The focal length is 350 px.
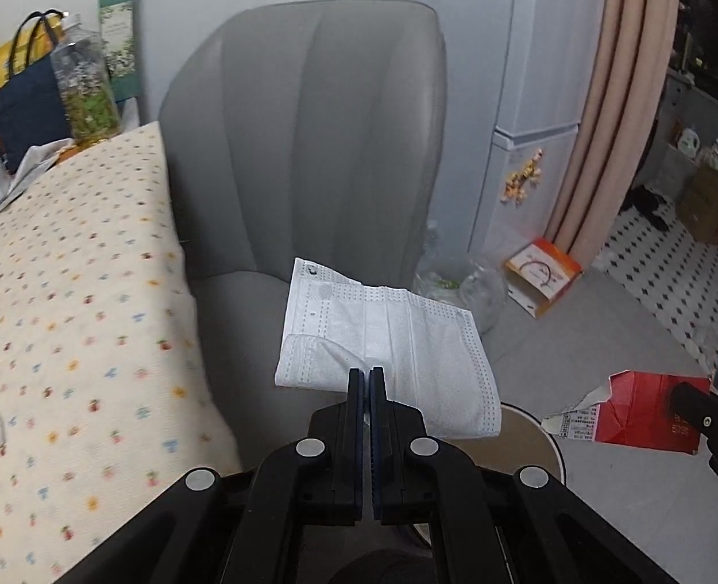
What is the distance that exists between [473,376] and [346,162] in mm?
348

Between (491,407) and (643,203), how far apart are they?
242.7 cm

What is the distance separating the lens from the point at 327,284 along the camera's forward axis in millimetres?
174

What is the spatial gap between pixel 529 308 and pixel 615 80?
2.747ft

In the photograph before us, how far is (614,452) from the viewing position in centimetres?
76.6

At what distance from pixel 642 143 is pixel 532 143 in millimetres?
432

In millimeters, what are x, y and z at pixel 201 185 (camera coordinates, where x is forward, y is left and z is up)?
(533, 264, 178)

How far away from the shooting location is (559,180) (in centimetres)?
105.1

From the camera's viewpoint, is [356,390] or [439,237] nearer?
[356,390]

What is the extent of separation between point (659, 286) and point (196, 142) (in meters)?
1.834

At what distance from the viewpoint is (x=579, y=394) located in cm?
90.5

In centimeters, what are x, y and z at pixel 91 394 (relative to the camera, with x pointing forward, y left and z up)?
(14.9, 14.9, -5.7)

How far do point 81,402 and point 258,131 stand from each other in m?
0.457

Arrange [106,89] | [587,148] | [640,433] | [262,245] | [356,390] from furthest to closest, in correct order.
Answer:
[587,148]
[262,245]
[106,89]
[640,433]
[356,390]

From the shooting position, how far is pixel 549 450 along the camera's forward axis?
0.432 m

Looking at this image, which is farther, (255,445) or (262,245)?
(262,245)

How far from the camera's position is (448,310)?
0.183 m

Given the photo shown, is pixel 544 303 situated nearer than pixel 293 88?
No

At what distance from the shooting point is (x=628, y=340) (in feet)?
3.368

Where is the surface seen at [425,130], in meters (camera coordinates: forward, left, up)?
(0.311, -0.063, 0.155)

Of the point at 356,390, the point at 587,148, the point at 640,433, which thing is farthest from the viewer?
the point at 587,148

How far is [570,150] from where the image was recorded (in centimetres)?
97.6

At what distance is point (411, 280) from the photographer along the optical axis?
410 millimetres
